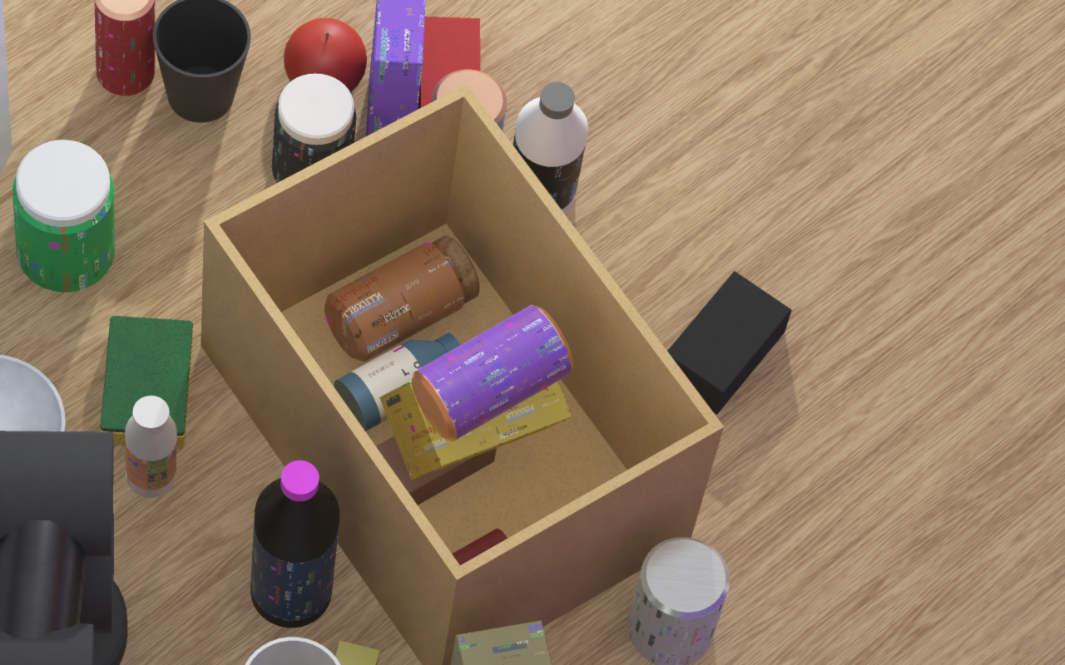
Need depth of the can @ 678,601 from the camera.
3.13 m.
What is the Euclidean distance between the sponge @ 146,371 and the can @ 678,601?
0.51 m.
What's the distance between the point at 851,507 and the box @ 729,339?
0.18 m.
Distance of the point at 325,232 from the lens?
3.27 m.
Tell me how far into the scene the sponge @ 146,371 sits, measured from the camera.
3.27 m.
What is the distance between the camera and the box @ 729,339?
3.33 m.
